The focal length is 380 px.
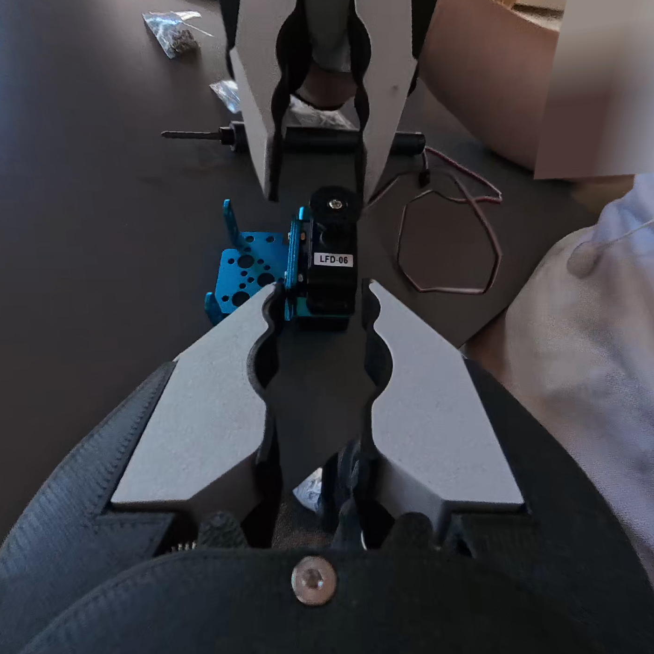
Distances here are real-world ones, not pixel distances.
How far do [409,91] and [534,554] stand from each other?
0.175 metres

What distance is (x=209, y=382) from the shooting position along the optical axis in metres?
0.088

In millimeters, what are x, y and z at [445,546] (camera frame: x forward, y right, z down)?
(67, 21, 38)

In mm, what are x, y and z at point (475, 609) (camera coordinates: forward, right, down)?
(48, 19, 35)

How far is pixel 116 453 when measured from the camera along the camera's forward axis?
72mm

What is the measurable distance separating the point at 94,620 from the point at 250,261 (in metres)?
0.149

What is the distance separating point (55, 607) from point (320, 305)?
11.1 cm

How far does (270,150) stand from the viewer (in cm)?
15.8

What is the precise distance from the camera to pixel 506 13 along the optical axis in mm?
264

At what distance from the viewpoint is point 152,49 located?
10.27 inches

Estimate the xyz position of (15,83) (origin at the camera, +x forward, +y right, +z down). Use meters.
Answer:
(0.201, -0.171, -0.134)

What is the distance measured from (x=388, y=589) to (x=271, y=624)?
15 millimetres

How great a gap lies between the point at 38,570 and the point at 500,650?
0.208 ft

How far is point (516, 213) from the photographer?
307mm

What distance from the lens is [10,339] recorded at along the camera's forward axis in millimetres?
135

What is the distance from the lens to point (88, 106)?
210 millimetres

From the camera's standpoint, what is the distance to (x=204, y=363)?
94mm
